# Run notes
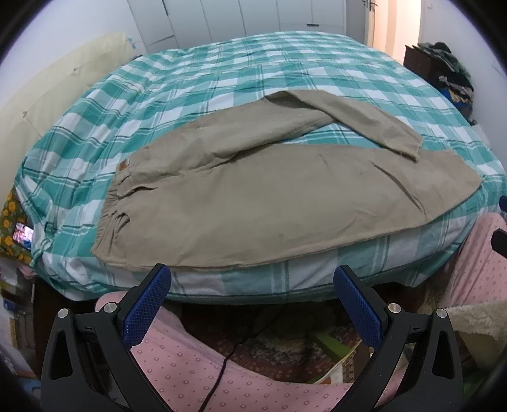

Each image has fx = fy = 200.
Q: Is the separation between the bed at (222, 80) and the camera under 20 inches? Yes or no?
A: no
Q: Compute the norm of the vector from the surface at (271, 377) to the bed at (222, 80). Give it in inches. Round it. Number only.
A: 46
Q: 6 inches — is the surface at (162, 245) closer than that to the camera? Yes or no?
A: no
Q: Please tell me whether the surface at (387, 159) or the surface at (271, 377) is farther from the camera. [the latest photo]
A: surface at (271, 377)
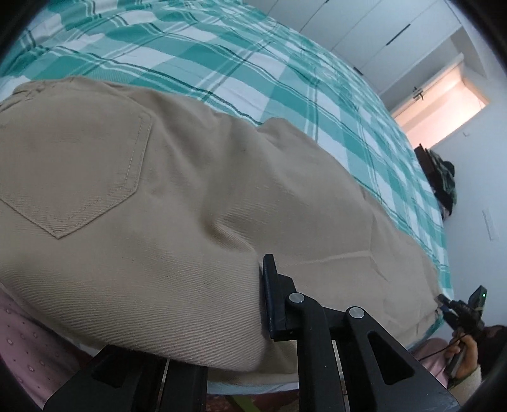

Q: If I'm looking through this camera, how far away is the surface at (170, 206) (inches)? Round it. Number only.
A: 5
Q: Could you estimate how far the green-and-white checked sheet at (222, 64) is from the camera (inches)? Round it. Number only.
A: 11
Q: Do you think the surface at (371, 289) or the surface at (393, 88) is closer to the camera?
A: surface at (371, 289)
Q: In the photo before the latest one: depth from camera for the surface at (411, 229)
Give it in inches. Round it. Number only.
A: 10
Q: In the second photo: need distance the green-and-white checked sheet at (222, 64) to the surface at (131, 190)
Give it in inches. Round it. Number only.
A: 12
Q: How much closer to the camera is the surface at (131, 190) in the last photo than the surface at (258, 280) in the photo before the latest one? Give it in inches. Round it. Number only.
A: 7
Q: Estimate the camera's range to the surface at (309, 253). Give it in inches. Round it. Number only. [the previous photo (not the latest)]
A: 10
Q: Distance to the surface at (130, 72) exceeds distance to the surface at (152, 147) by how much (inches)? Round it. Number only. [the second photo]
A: 2
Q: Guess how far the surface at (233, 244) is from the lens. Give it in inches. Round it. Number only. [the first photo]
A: 11
